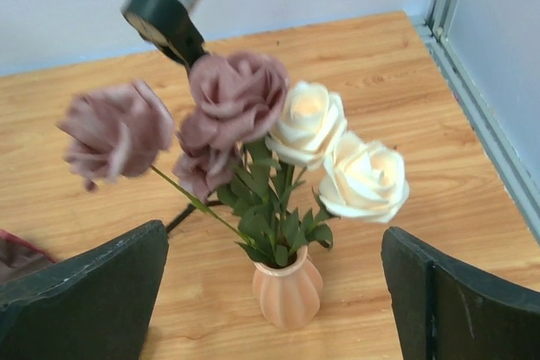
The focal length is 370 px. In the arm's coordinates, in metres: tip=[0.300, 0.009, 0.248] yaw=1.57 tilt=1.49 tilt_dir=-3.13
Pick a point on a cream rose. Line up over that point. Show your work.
Cream rose: pixel (363, 185)
Spot straight below the gripper: (303, 349)
Error right in the image ≈ 0.041 m
Error up in the image ≈ 0.033 m
Image right, in the arm's axes = (cos(yaw), sin(yaw)) = (cos(1.57), sin(1.57)) = (0.001, 1.000)
Image up, in the arm's axes = (-sin(yaw), cos(yaw)) = (-1.000, 0.001)
Move = error right · image right + error up · image up = 0.041 · (0.001, 1.000) + 0.033 · (-1.000, 0.001) = (-0.033, 0.041) m
Target = tip + move = (0.300, 0.009) + (-0.033, 0.041) = (0.267, 0.050) m
Distance to move = √((-0.033)² + 0.041²) = 0.053 m
Lined up already (within 0.02 m)? 0.053 ≥ 0.02, so no
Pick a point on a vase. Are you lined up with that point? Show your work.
Vase: pixel (287, 287)
Spot straight below the gripper: (303, 349)
Error right in the image ≈ -0.005 m
Error up in the image ≈ 0.020 m
Image right, in the arm's axes = (cos(yaw), sin(yaw)) = (cos(1.57), sin(1.57)) = (0.001, 1.000)
Image up, in the arm's axes = (-sin(yaw), cos(yaw)) = (-1.000, 0.001)
Move = error right · image right + error up · image up = -0.005 · (0.001, 1.000) + 0.020 · (-1.000, 0.001) = (-0.020, -0.005) m
Target = tip + move = (0.300, 0.009) + (-0.020, -0.005) = (0.280, 0.004) m
Distance to move = √((-0.020)² + (-0.005)²) = 0.021 m
Lined up (within 0.02 m)? 0.021 ≥ 0.02, so no
